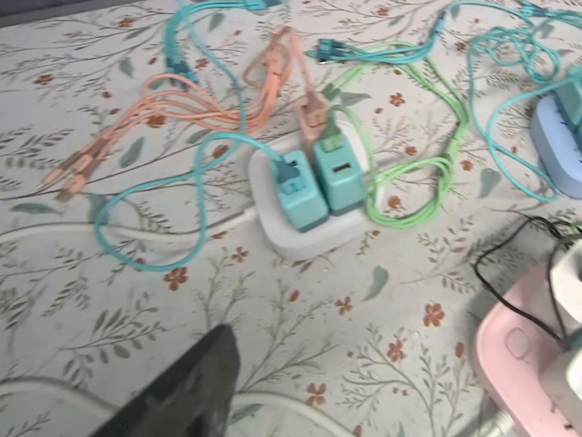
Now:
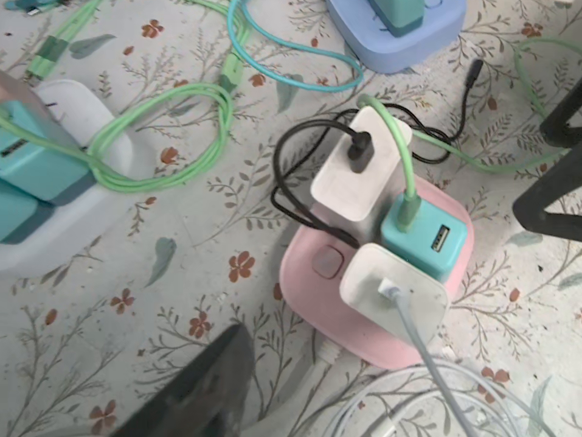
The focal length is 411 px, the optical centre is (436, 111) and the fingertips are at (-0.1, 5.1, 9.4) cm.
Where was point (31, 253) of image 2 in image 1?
[307, 243]
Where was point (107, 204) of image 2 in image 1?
[357, 226]
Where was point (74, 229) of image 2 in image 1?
[334, 236]
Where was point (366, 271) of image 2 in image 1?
out of view
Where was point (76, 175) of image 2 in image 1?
[356, 199]
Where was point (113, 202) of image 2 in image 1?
[359, 226]
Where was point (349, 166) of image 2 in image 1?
[577, 274]
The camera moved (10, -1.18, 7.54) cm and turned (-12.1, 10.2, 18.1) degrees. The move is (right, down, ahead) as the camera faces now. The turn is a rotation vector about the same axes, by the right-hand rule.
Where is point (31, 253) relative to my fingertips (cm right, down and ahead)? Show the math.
Same point in image 1: (307, 243)
Lens distortion: small
Without the rotation = (307, 243) rotated by (12.1, -10.2, -18.1) degrees = (268, 203)
Parallax in x = 268 - 31 = 237 px
Pixels from centre = 268 - 436 = -168 px
Depth = (focal length * move right - pixels from centre * move ahead) / parallax = (411 * 10 - (-168) * 7.54) / 237 = (4110 - (-1266.72)) / 237 = 5376.72 / 237 = 22.7 cm
Right of the camera ≈ -22.5 cm
Down from the camera ≈ 7.3 cm
Offset = (right, down, depth) - fingertips = (-22.5, 7.3, 22.7) - (-0.1, 5.1, 9.4) = (-22.4, 2.2, 13.3) cm
Is that point where the fingertips would close? no
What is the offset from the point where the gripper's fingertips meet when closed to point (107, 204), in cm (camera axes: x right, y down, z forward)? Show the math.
Same point in image 1: (357, 226)
Lens distortion: small
Without the rotation = (357, 226) rotated by (12.1, -10.2, -18.1) degrees = (311, 171)
Parallax in x = 311 - 107 = 204 px
Pixels from centre = 311 - 436 = -125 px
Depth = (focal length * move right - pixels from centre * move ahead) / parallax = (411 * 10 - (-125) * 7.54) / 204 = (4110 - (-942.5)) / 204 = 5052.5 / 204 = 24.8 cm
Right of the camera ≈ -19.9 cm
Down from the camera ≈ 5.3 cm
Offset = (right, down, depth) - fingertips = (-19.9, 5.3, 24.8) - (-0.1, 5.1, 9.4) = (-19.8, 0.2, 15.4) cm
Is that point where the fingertips would close? no
